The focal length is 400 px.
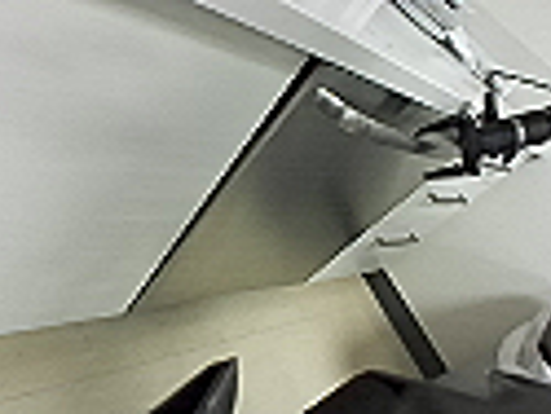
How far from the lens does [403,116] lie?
693mm

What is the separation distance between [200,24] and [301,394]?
108.9 cm

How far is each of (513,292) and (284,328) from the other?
2.559 feet

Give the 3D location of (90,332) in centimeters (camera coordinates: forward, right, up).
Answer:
(98.2, -44.1, -30.1)

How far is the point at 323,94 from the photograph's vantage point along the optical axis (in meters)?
0.55

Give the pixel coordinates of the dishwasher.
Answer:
(301,200)

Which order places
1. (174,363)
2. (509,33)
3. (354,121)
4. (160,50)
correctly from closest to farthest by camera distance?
(160,50)
(354,121)
(174,363)
(509,33)

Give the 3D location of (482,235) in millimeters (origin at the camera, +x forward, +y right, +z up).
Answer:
(1382, 732, -102)

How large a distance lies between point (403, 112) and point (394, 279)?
1078 mm

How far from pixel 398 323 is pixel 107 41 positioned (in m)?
1.52

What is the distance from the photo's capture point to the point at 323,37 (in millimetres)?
453

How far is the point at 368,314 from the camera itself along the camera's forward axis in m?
1.61

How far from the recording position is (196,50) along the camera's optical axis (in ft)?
1.43

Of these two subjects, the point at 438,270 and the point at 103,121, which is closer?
the point at 103,121

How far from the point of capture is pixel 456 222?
1445 millimetres

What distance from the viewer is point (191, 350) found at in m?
1.09

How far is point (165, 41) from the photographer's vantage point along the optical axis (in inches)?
16.30

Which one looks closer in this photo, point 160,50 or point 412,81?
point 160,50
